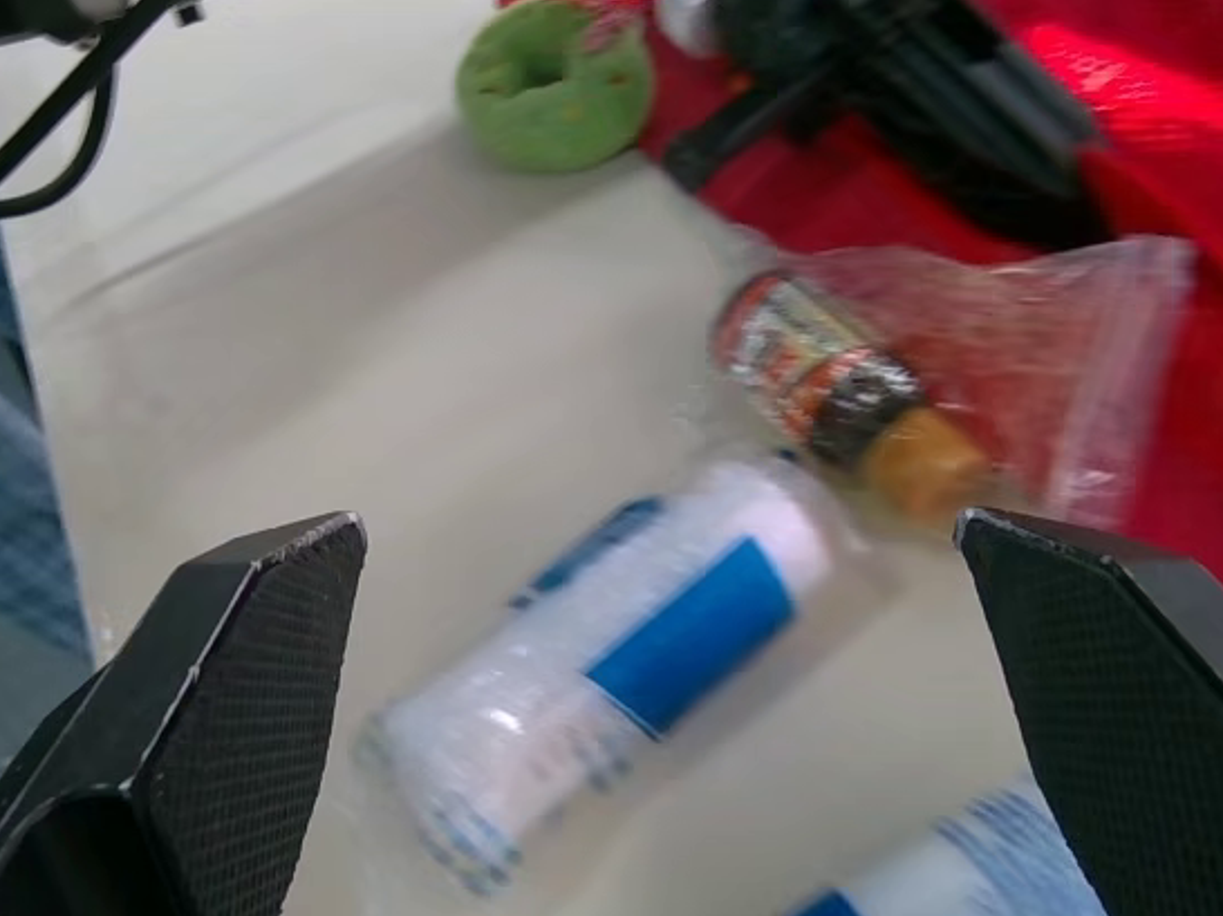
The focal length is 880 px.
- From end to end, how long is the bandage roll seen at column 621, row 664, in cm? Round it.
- Roughly 11 cm at its longest.
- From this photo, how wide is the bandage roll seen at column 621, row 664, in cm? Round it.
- 4 cm or so.
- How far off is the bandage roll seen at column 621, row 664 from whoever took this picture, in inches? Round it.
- Around 7 in.
